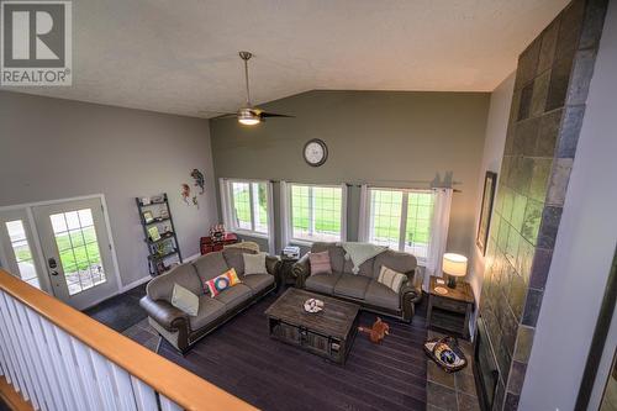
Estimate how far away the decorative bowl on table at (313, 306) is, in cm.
353.3
